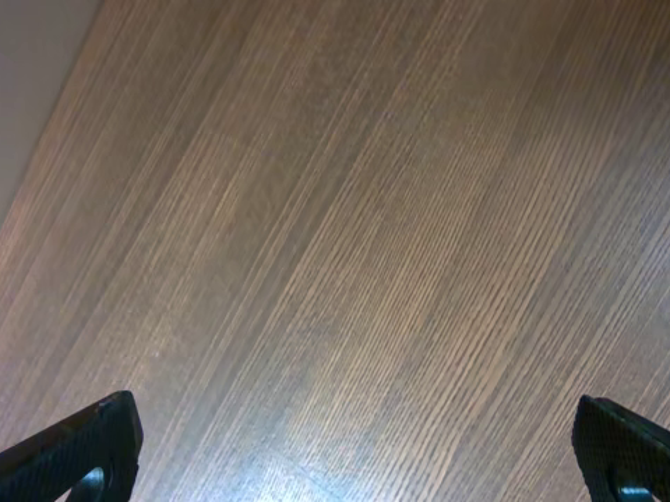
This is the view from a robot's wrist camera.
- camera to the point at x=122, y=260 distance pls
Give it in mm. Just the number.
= 347
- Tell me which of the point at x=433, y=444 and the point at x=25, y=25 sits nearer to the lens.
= point at x=433, y=444
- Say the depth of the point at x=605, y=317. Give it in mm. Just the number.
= 239
